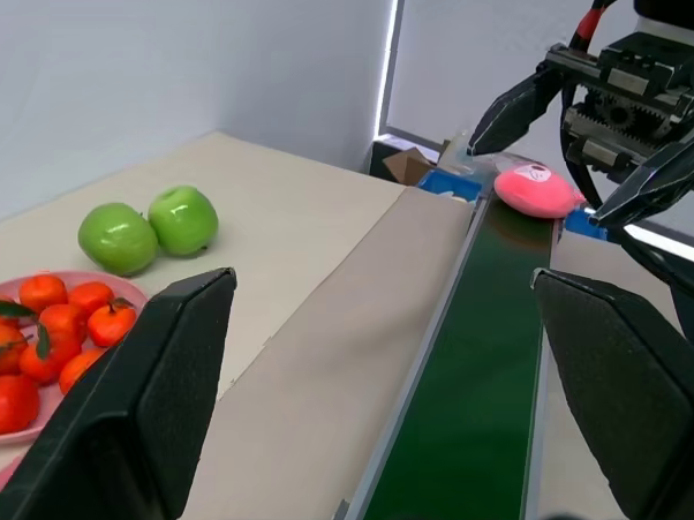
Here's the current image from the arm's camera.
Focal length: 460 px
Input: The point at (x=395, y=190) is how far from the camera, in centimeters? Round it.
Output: Roughly 73 centimeters.
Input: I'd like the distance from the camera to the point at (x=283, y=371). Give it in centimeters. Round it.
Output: Roughly 41 centimeters.
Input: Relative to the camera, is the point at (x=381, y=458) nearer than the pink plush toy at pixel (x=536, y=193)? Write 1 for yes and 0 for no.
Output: 1
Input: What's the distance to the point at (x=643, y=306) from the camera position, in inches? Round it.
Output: Roughly 3 inches.
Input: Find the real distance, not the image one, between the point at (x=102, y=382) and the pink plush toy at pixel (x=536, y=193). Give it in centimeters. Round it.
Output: Roughly 62 centimeters.
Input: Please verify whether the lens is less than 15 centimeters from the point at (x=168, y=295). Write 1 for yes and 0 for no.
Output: 1
